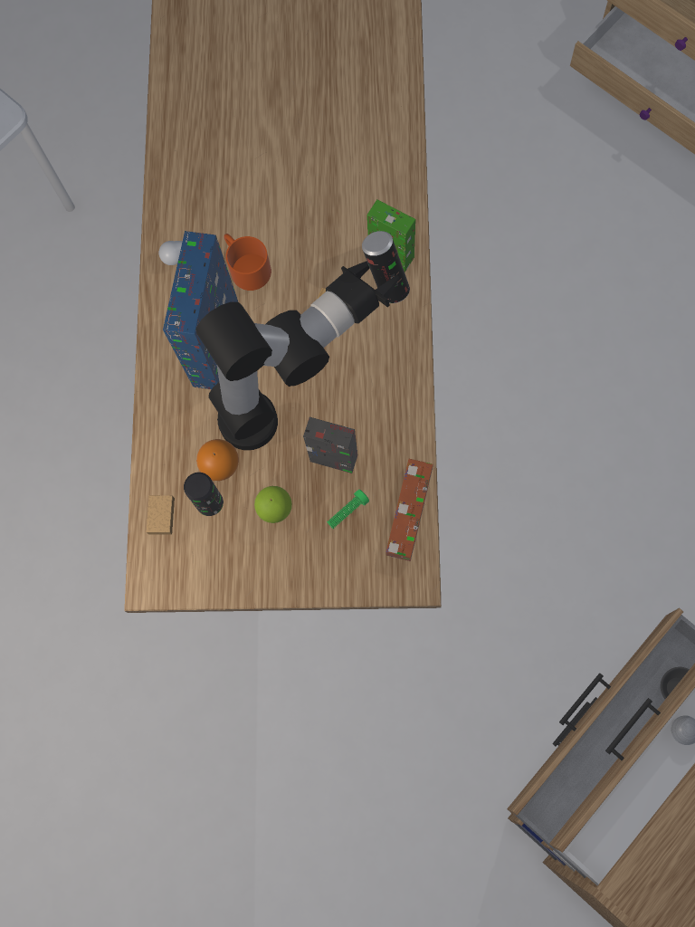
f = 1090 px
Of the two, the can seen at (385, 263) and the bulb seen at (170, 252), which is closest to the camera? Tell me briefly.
I'd say the can.
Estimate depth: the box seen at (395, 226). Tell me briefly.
I'd say 6.7 feet.
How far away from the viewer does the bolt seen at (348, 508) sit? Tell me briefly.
About 6.7 feet from the camera.
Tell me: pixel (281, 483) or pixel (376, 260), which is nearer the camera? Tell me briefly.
That would be pixel (376, 260).
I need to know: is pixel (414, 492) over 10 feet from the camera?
no
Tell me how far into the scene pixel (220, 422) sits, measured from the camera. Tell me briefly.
Roughly 6.9 feet.
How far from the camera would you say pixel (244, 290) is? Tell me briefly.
Depth: 7.2 feet.
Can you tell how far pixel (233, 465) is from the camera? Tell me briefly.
It's 6.7 feet away.
